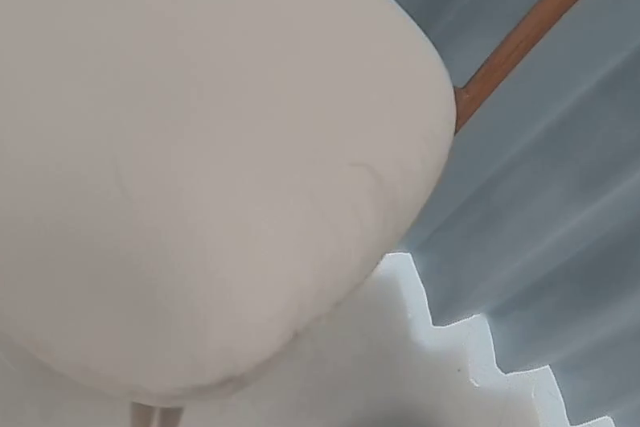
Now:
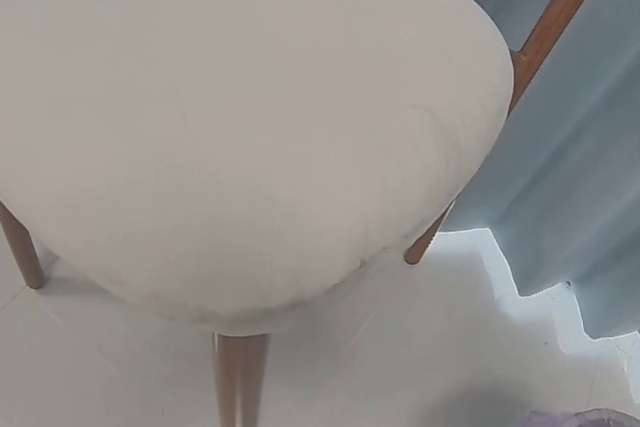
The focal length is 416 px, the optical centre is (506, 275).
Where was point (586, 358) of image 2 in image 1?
[496, 390]
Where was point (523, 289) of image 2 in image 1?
[438, 319]
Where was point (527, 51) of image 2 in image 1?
[470, 88]
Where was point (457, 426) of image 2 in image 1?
out of view
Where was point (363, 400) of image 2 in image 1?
[271, 423]
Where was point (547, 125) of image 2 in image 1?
[480, 159]
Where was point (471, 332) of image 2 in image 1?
[385, 356]
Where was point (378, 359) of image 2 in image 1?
[289, 380]
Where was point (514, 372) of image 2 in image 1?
[426, 399]
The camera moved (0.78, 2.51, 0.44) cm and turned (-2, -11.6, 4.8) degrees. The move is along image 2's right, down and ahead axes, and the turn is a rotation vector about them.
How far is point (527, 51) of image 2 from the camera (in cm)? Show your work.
In image 1: (470, 88)
Lens distortion: too large to triangulate
Depth ≈ 39.7 cm
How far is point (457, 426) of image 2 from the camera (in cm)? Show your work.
In image 1: out of view, so can't triangulate
Depth ≈ 58.0 cm
